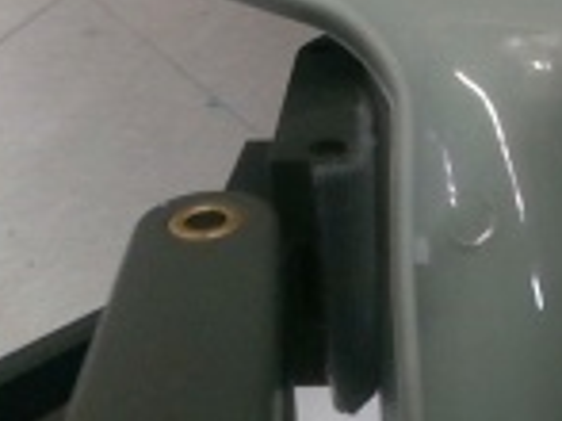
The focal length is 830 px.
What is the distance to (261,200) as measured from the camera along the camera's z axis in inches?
3.28

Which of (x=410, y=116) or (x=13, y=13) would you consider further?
(x=13, y=13)

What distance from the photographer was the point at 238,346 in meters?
0.065

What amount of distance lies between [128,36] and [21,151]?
1.37 inches

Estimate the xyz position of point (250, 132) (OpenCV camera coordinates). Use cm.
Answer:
(-0.6, -1.7, 18.6)

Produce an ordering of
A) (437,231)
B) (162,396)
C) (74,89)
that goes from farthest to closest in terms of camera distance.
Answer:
(74,89) > (437,231) > (162,396)

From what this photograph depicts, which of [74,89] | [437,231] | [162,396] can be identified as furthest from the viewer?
[74,89]

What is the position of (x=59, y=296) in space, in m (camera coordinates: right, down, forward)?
(-0.041, 0.016, 0.169)

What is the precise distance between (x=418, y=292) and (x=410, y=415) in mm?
13

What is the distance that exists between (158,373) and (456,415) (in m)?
0.034

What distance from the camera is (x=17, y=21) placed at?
0.630ft

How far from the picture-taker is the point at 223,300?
0.070m

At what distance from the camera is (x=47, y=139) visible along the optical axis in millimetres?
181

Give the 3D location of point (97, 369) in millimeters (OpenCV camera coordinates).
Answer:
(-13, 12, 65)

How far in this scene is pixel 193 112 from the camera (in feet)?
0.613

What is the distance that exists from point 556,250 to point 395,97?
0.025 meters

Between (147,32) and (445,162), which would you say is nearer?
(445,162)

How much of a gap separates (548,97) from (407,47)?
0.059 ft

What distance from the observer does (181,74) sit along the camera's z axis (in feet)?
0.625

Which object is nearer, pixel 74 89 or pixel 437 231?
pixel 437 231

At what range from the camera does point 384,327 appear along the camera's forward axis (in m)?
0.088

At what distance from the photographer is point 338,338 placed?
0.281 feet

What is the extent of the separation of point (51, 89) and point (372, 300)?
0.121 meters
